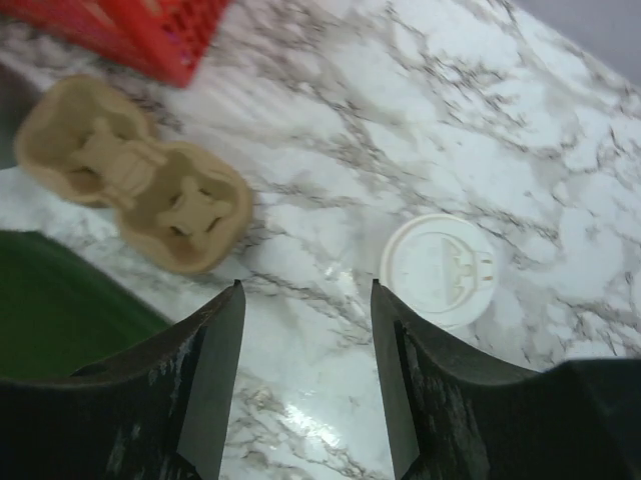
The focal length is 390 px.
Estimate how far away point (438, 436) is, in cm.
6.7
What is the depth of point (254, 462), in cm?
38.7
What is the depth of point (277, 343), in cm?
39.5
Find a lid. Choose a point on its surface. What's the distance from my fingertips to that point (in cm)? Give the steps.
Where the fingertips would meet: pixel (307, 294), depth ≈ 14.9 cm
Lid: pixel (437, 262), depth ≈ 28.7 cm
Ahead = object depth - fingertip depth = 28.7 - 14.9 = 13.8 cm
Right of the fingertips ≈ 8.9 cm
Down from the fingertips ≈ -0.5 cm
Distance = √(ahead² + right² + down²) = √(13.8² + 8.9² + (-0.5)²) = 16.4 cm
